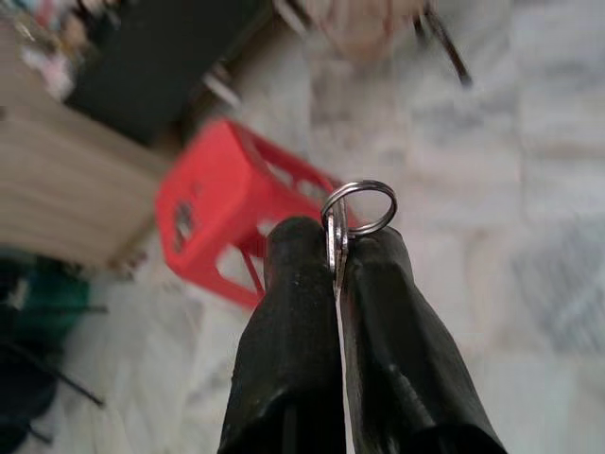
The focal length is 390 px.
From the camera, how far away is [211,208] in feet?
2.390

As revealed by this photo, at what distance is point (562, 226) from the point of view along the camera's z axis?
0.770m

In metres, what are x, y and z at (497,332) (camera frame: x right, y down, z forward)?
(0.384, 0.212, 0.766)

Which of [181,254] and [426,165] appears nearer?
[181,254]

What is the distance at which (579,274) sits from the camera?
0.717m

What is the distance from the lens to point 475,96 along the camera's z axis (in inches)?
38.46

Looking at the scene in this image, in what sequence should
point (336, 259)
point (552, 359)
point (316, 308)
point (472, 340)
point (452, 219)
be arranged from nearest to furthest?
point (316, 308) → point (336, 259) → point (552, 359) → point (472, 340) → point (452, 219)

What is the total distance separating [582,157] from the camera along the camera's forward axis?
797mm

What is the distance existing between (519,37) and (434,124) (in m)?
0.286

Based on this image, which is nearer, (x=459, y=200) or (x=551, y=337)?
(x=551, y=337)

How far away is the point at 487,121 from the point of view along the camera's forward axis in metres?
0.933

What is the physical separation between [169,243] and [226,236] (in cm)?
14.9

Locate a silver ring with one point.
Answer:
[361, 208]

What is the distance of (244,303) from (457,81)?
79.8cm

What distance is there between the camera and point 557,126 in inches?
33.07

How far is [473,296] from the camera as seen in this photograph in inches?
32.26

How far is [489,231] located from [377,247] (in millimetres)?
854

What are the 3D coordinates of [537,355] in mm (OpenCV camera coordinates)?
(429, 238, 708)
